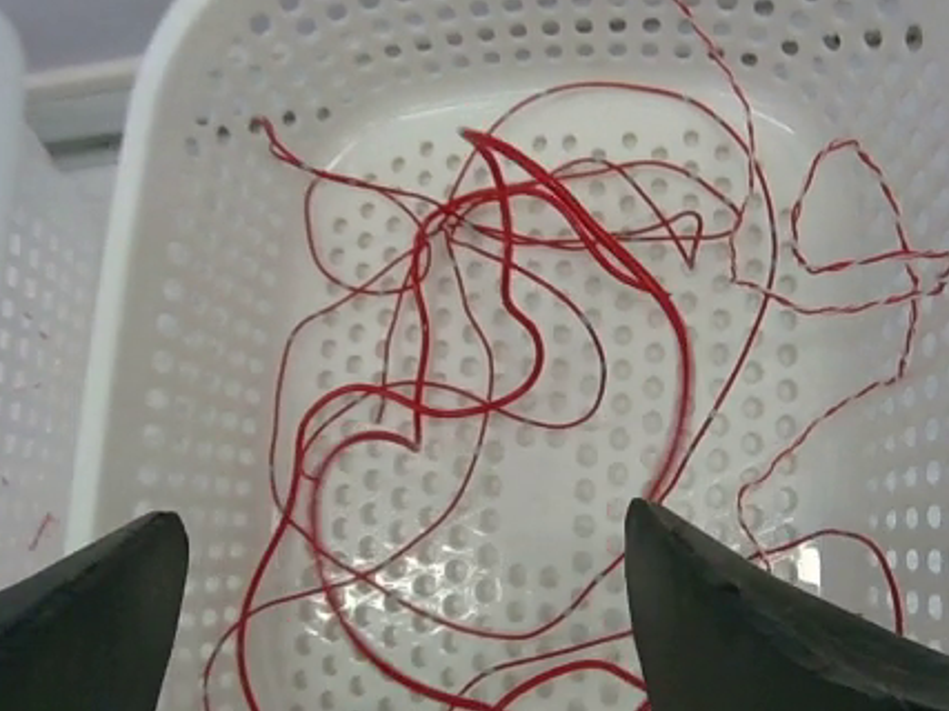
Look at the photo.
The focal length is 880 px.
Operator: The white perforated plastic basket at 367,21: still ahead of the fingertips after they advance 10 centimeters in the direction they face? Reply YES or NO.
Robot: YES.
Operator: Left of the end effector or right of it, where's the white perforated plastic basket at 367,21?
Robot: Left.
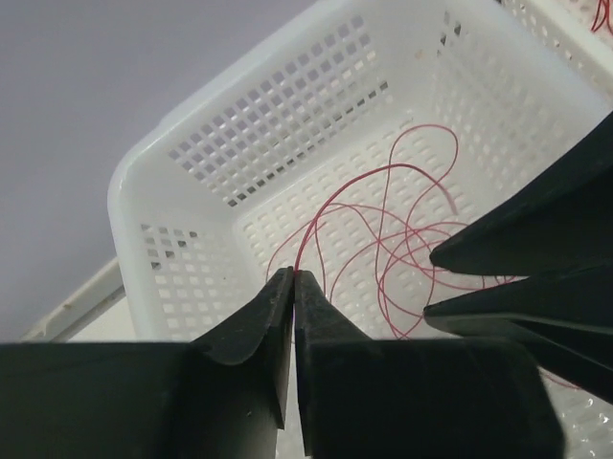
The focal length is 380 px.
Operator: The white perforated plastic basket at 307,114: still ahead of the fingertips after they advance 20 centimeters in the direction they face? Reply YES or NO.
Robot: NO.
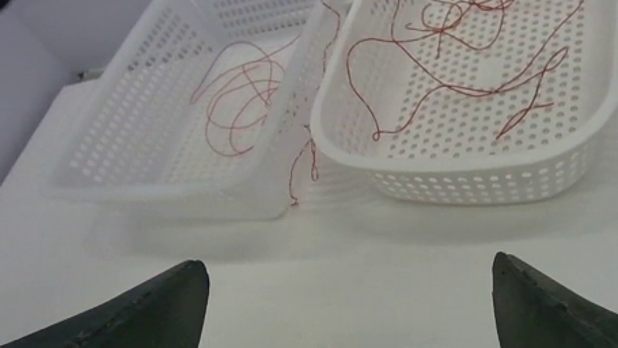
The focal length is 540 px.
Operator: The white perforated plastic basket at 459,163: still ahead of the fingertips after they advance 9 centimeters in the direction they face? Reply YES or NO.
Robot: YES.
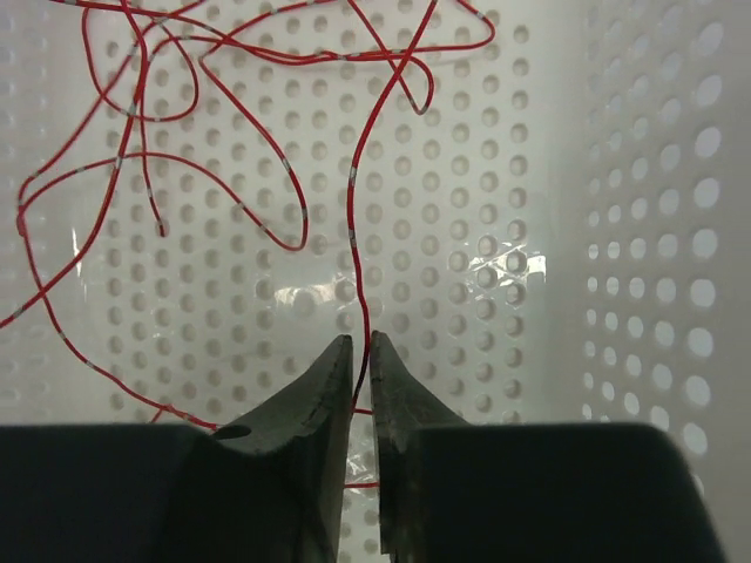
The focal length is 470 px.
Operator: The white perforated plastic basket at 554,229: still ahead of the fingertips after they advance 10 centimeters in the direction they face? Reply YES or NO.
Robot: NO.
